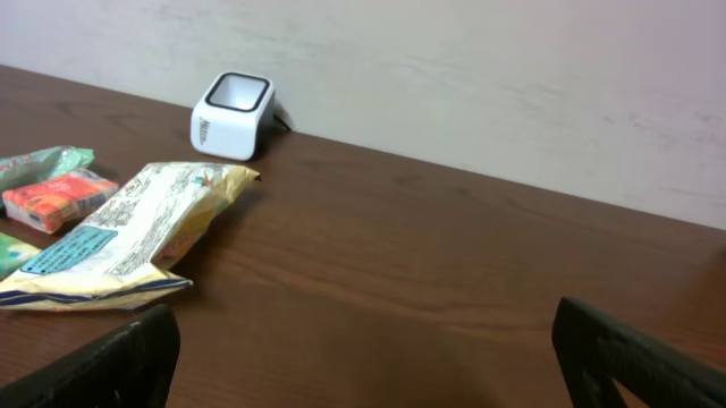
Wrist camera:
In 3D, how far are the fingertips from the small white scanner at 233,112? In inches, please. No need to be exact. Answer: approximately 18 inches
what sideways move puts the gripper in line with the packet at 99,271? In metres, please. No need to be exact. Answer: left 0.18 metres
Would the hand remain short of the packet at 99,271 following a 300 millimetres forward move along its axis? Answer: no
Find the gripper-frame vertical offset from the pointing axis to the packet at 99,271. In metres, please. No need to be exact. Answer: down 0.07 metres
